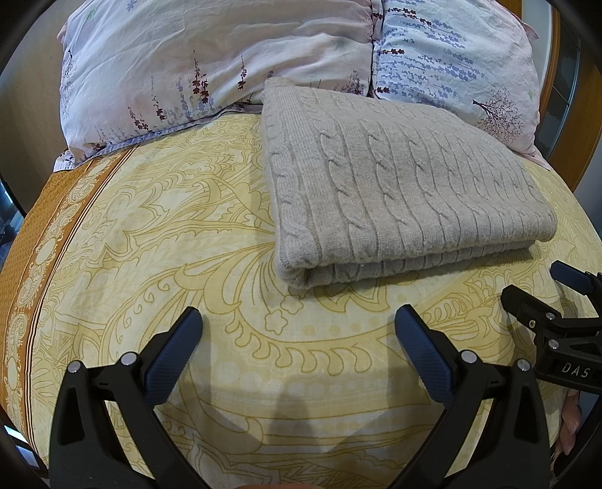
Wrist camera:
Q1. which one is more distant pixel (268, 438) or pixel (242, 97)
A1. Pixel (242, 97) is further away.

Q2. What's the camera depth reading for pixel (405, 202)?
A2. That's 112 mm.

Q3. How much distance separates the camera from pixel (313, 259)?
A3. Depth: 94 mm.

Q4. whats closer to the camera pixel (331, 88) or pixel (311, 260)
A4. Pixel (311, 260) is in front.

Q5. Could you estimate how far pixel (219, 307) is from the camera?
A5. 112 mm.

